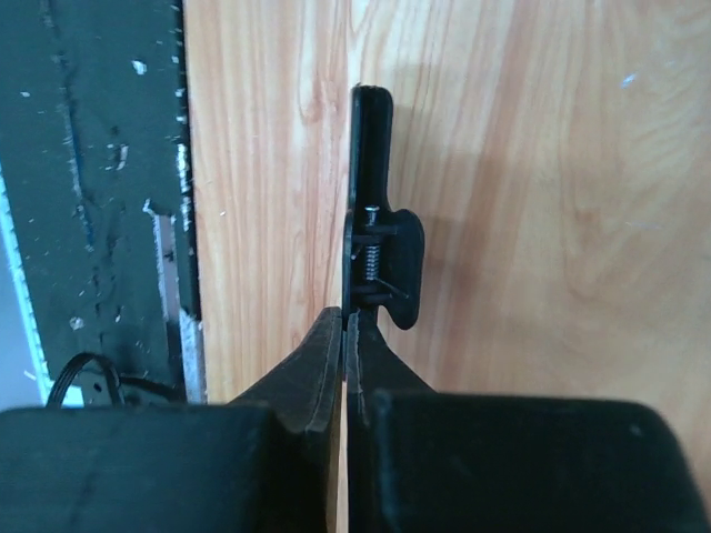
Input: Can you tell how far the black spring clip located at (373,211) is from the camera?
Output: 14cm
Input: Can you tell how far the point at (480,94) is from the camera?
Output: 16cm
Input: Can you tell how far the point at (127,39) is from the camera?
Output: 19cm
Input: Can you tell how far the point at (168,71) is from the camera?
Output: 19cm
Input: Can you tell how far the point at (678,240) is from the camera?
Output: 16cm
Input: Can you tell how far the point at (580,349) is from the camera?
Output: 18cm
